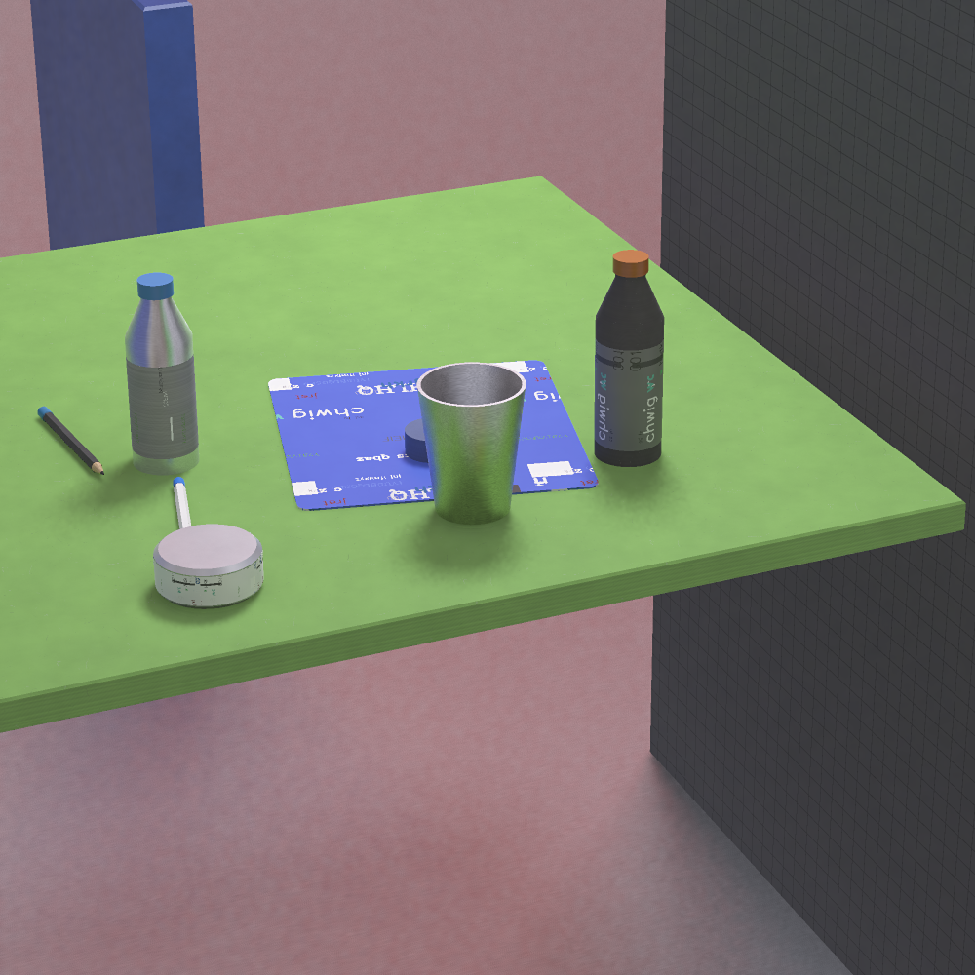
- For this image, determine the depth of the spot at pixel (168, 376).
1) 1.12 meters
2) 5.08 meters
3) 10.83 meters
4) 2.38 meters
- 4)
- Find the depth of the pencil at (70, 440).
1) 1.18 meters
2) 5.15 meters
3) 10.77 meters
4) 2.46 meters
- 4)
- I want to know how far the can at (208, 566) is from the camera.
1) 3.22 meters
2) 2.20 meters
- 2)
